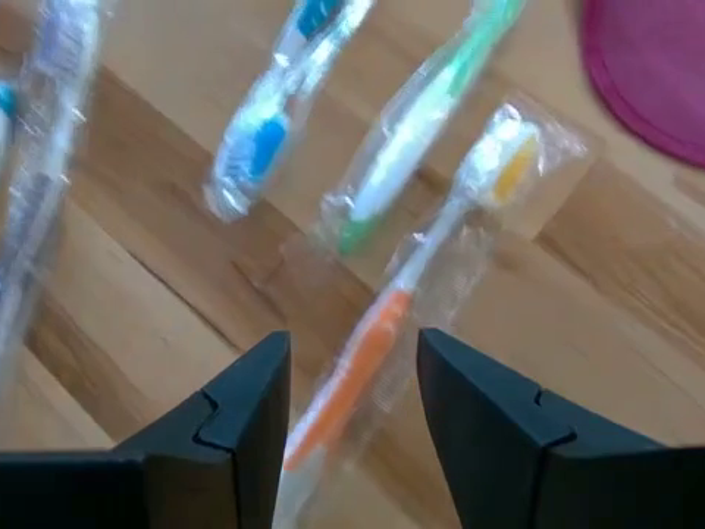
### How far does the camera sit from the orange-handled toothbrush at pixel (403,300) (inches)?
I'd estimate 5.8 inches.

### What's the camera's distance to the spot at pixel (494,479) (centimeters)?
7.3 centimeters, roughly.

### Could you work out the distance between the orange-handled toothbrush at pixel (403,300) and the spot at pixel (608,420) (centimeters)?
Approximately 8.4 centimeters.

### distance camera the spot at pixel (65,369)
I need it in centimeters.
The depth is 14.4 centimeters.

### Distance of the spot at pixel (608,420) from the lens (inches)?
Estimated at 2.6 inches.

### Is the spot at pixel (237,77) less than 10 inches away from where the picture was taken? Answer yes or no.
yes

